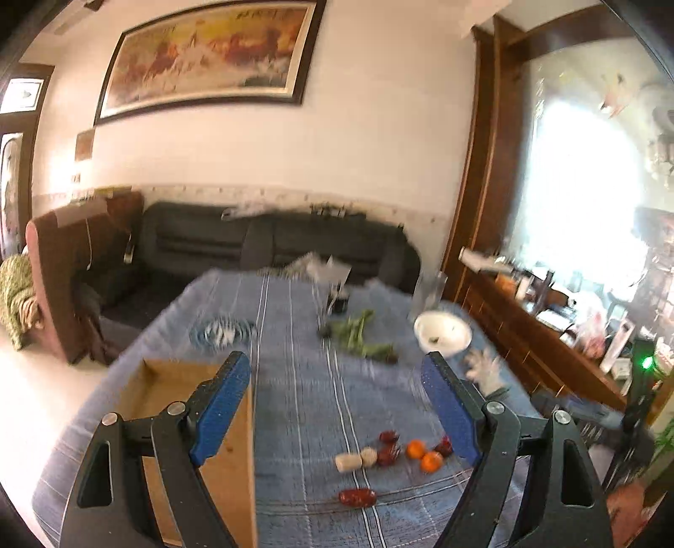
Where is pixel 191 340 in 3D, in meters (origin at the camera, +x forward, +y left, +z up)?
(0.482, 0.308, -0.121)

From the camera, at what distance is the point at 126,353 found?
0.376 m

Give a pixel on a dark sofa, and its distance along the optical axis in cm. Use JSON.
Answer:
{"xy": [269, 245], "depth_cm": 143.4}

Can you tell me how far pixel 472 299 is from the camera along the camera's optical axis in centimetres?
116.9

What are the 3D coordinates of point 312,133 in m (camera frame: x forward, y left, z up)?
(1.466, 0.152, 0.965)

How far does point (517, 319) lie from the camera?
31.22 inches

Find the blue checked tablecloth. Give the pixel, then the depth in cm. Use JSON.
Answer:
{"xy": [303, 380], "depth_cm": 45.4}

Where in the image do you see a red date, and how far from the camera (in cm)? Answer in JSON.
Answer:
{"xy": [357, 498], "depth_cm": 23.9}

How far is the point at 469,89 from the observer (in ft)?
4.396

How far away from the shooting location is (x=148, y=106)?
1.201 m

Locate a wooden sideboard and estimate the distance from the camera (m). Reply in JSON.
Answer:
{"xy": [547, 346], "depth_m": 0.621}

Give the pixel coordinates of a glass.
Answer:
[427, 291]

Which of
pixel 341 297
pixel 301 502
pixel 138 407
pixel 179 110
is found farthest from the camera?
pixel 179 110

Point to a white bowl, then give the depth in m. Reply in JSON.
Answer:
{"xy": [442, 333], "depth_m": 0.635}

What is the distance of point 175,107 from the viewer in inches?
49.33

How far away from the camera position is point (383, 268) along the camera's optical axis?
153.5cm

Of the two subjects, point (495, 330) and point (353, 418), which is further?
point (495, 330)

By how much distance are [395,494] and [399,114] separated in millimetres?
1880

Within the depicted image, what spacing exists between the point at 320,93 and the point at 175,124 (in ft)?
3.440

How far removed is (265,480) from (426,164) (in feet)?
6.066

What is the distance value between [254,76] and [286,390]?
1.821 meters

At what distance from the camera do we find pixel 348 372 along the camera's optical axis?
489 mm
